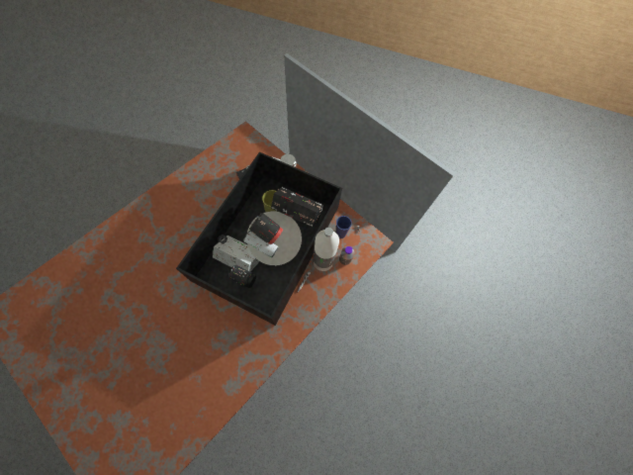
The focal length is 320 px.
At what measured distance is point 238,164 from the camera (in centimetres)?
155.1

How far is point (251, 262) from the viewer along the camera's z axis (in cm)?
125.7

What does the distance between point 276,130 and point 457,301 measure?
183.6cm

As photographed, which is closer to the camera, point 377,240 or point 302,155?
point 377,240

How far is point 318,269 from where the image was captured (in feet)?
4.418

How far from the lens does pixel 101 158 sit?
7.712ft

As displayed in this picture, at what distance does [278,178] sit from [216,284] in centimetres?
55.8

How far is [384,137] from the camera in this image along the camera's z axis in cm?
145.7

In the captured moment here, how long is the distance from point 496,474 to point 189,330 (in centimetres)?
175.1

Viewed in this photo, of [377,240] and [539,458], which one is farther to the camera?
[539,458]

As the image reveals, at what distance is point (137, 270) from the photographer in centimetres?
131.7

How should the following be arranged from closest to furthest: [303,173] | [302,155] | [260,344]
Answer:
[260,344] < [303,173] < [302,155]

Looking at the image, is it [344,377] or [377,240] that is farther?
[344,377]

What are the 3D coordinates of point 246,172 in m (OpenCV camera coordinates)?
(-0.295, -0.274, 1.336)

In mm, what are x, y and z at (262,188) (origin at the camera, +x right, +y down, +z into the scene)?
(-256, -232, 1499)

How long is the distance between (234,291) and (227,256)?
0.149 metres

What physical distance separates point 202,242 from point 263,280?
289 mm

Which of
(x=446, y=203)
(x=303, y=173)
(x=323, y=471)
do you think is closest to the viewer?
(x=303, y=173)

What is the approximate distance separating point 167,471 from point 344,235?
105.3 cm

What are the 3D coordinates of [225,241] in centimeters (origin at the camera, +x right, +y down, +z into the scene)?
(-37.2, 1.8, 128.3)

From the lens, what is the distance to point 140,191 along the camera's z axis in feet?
7.397

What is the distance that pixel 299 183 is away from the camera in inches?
56.65

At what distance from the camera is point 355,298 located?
6.603 feet
